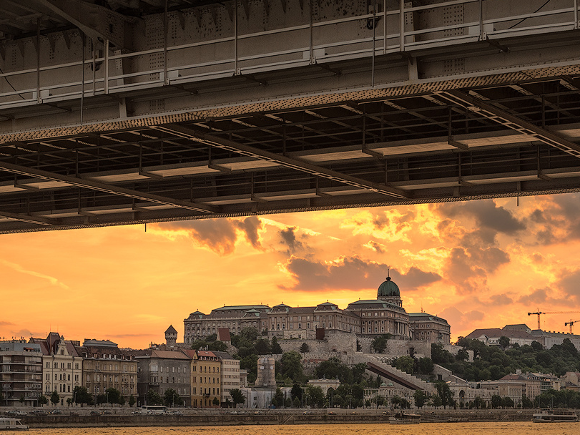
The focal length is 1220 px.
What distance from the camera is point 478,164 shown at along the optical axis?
108 ft

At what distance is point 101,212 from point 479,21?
65.9 ft

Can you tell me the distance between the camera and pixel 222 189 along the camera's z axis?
122 feet

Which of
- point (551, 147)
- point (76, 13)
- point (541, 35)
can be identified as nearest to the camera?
point (541, 35)

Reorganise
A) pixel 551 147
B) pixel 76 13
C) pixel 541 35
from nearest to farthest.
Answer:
1. pixel 541 35
2. pixel 76 13
3. pixel 551 147

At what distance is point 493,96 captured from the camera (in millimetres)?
26488

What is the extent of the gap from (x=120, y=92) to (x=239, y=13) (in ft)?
10.1

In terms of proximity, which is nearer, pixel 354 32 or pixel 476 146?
pixel 354 32

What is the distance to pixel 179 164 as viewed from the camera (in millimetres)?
33221

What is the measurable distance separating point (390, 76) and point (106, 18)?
23.4 feet

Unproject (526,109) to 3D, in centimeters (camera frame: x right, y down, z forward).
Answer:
(544, -248, 2794)

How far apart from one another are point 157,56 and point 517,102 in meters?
8.28

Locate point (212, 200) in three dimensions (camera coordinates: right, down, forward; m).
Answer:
(-2.35, -0.52, 37.21)

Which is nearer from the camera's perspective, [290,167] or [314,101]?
[314,101]

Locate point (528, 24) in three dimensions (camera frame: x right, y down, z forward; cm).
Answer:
(445, -359, 2255)

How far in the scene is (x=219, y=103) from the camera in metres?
26.0

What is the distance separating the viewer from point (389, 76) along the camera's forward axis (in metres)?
24.0

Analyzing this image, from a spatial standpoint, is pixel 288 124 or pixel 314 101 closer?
pixel 314 101

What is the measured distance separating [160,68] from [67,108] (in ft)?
7.75

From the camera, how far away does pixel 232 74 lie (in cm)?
2499

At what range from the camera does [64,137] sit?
92.4 ft

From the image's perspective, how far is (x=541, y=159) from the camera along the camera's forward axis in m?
32.1

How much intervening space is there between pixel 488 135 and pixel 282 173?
8.93 metres
